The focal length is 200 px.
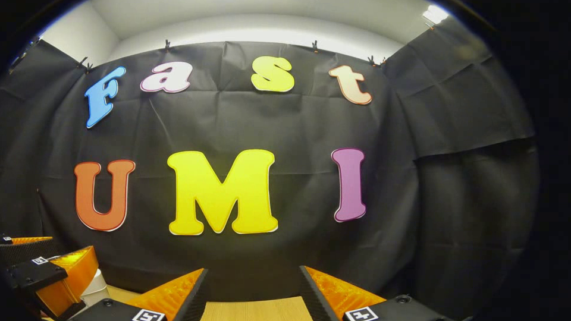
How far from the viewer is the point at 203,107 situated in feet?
2.11

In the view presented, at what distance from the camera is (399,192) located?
0.75 m

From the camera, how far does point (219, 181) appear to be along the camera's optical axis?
1.837 ft

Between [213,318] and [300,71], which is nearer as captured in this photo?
[213,318]

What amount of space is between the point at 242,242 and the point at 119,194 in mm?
467

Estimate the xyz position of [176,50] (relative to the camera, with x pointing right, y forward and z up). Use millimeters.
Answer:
(-492, 684, 657)

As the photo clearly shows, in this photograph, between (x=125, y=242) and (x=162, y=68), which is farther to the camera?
(x=162, y=68)

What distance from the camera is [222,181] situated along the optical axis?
1.854ft

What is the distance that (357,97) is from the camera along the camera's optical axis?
0.88 m

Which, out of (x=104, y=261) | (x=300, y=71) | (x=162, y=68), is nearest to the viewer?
(x=104, y=261)

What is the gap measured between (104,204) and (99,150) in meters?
0.23

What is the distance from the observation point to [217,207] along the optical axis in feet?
1.75

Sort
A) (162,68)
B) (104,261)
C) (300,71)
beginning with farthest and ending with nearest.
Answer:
(300,71) → (162,68) → (104,261)

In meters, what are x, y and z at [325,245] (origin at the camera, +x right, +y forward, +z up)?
(0.156, 0.614, -0.340)

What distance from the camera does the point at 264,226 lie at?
561mm

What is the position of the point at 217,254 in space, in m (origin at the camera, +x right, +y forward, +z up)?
(-0.207, 0.502, -0.332)

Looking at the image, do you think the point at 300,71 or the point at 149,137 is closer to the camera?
the point at 149,137

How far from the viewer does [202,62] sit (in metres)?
0.71

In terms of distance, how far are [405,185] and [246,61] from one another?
97.5 cm

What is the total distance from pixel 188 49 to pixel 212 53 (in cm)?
14.2

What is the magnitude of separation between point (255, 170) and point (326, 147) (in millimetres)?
289

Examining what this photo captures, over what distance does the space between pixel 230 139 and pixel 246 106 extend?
174 mm

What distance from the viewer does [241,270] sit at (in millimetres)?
518
